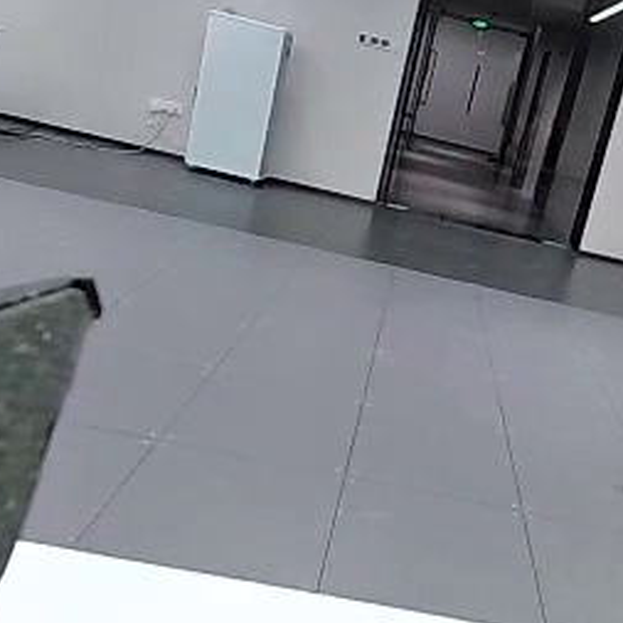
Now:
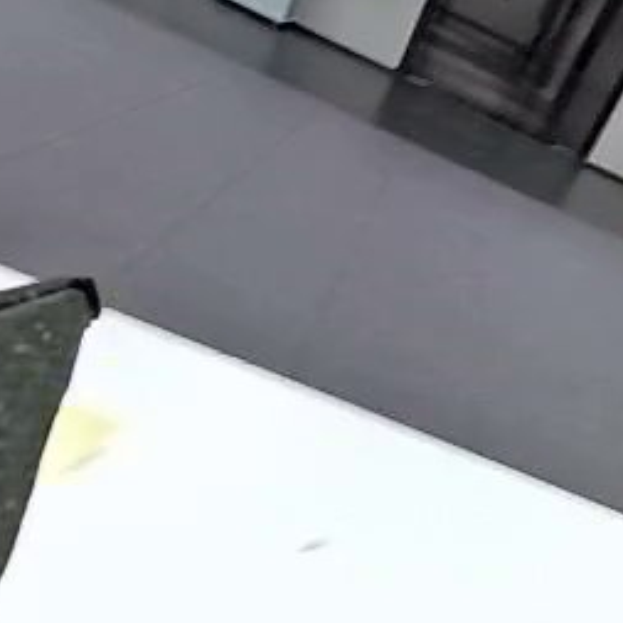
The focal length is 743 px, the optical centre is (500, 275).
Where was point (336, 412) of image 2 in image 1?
[355, 614]
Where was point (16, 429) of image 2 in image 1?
on the gripper
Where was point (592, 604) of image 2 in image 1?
out of view
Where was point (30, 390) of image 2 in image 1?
on the gripper
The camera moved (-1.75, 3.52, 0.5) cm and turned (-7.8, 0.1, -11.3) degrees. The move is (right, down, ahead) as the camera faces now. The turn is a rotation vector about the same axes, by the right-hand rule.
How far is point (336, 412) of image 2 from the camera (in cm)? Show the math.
Same point in image 1: (355, 614)
Lens distortion: small
Corrected for the turn = (355, 614) rotated by (7.8, -0.1, 11.3) degrees = (310, 466)
Disparity in y = 466 - 412 = 54 px
Pixels from centre = 466 - 275 = 191 px
Depth = (focal length · move down - pixels from centre · move ahead) / disparity = (743 · 3.52 - 191 · 0.5) / 54 = (2615.36 - 95.5) / 54 = 2519.86 / 54 = 46.7 cm
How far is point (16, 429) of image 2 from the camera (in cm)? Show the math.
Same point in image 1: it moves with the camera, so can't triangulate
Depth by eye ≈ 8.1 cm
